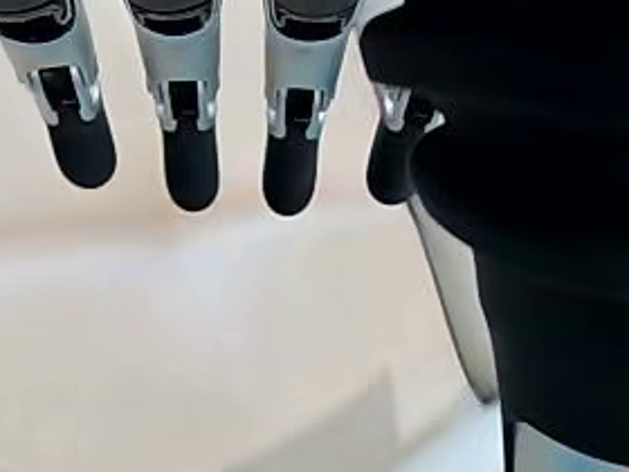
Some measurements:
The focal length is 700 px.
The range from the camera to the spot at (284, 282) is 18.0 inches.
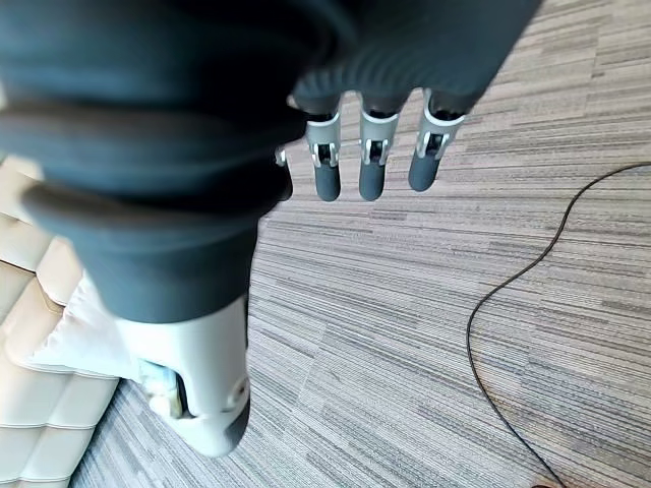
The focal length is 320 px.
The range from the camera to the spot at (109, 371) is 44.3 inches.
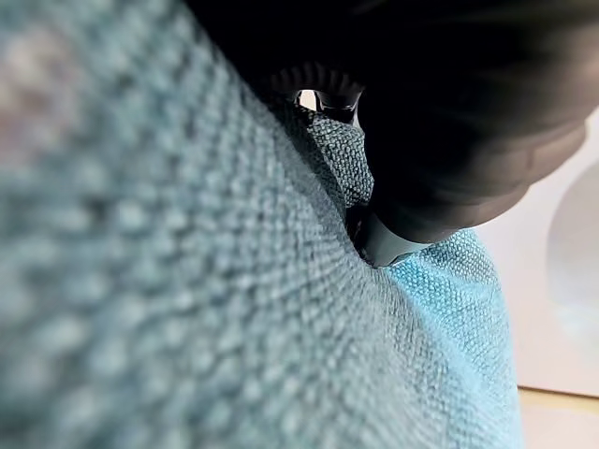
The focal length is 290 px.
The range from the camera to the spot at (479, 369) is 4.2 inches.
